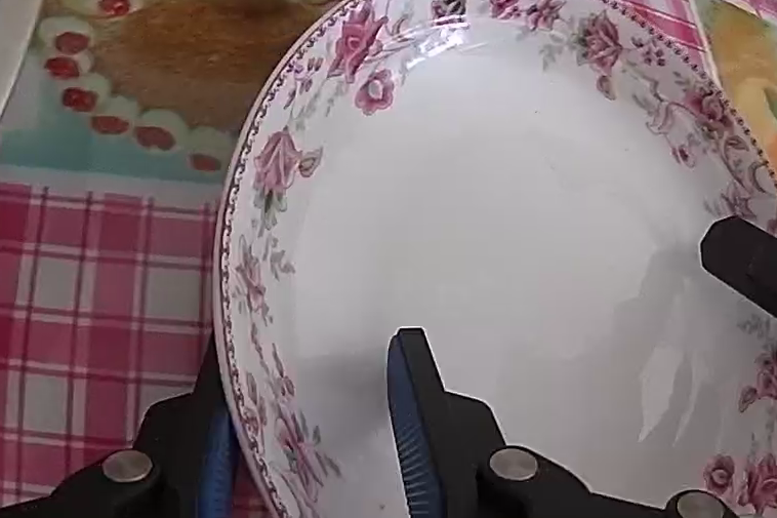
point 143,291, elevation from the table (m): 0.00
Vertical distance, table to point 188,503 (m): 0.05
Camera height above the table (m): 0.13
